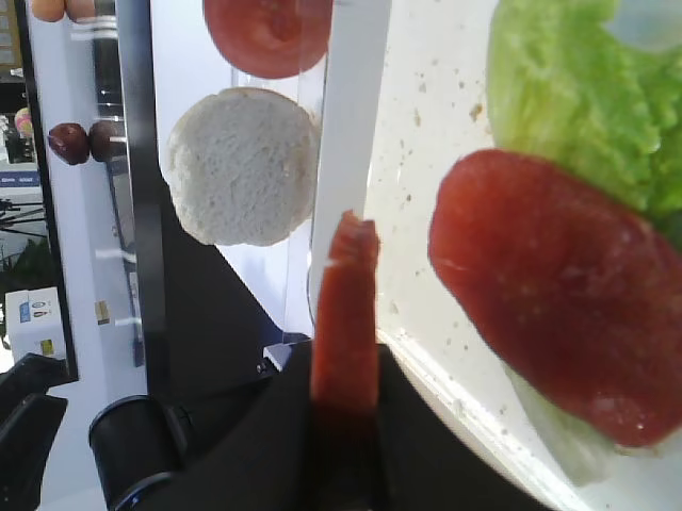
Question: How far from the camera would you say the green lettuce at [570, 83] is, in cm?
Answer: roughly 11.8 cm

